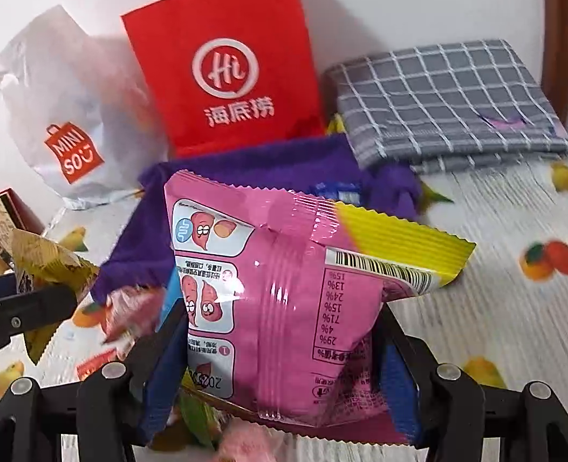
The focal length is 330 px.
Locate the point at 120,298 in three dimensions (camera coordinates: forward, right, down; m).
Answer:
(0.265, -0.145, 0.060)

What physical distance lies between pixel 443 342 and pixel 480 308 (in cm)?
5.0

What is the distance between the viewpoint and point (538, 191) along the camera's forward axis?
1.084 ft

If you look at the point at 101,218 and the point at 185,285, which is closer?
the point at 185,285

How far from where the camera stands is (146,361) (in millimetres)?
80

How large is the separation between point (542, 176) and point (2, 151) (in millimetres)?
1081

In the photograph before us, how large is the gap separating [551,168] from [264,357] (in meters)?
0.480

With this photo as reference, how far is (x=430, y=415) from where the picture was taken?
0.063 m

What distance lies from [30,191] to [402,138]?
854 millimetres

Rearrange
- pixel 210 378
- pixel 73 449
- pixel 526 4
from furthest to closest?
pixel 526 4 → pixel 73 449 → pixel 210 378

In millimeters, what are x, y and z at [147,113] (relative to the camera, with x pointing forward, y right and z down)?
(469, -215, -184)

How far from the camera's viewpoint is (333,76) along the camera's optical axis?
1.576 feet

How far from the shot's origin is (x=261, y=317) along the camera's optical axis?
89mm

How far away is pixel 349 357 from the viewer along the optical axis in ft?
0.303

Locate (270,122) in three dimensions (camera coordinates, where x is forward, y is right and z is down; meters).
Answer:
(0.443, -0.019, -0.149)

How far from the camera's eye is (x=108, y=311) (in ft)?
0.895

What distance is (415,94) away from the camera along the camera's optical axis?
43.2 cm

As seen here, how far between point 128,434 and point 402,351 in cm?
7.4

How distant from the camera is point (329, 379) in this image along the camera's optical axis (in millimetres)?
85

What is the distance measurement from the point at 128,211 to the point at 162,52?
24.3cm

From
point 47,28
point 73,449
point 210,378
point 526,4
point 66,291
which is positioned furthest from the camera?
point 526,4

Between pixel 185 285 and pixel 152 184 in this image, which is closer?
pixel 185 285

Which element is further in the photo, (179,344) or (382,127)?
(382,127)
